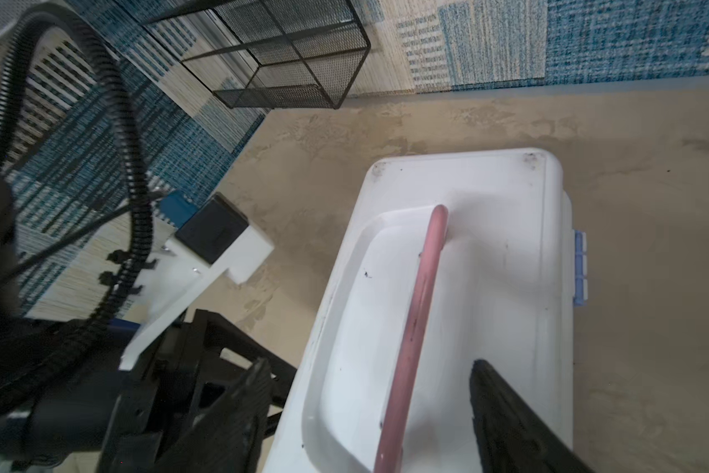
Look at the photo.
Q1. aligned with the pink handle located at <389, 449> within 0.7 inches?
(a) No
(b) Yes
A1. a

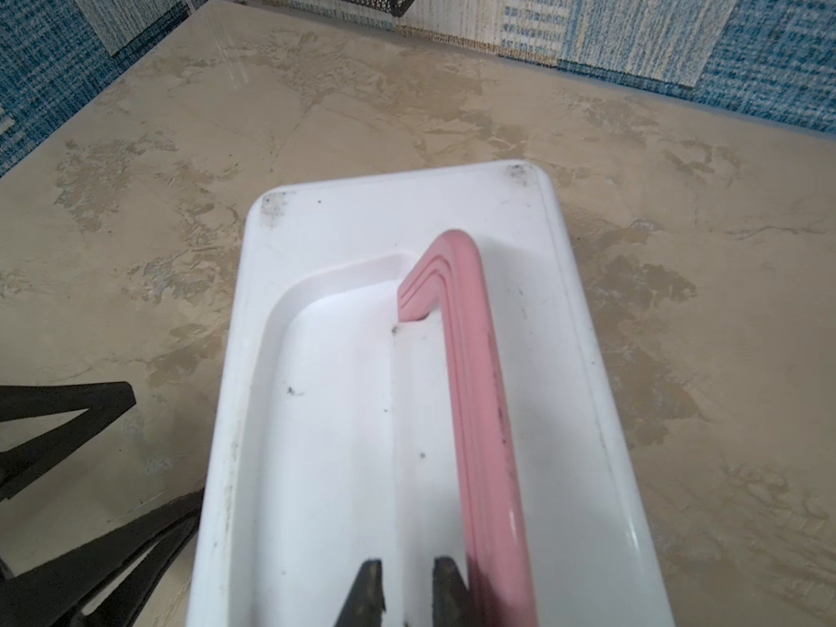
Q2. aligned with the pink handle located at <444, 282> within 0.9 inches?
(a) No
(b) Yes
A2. a

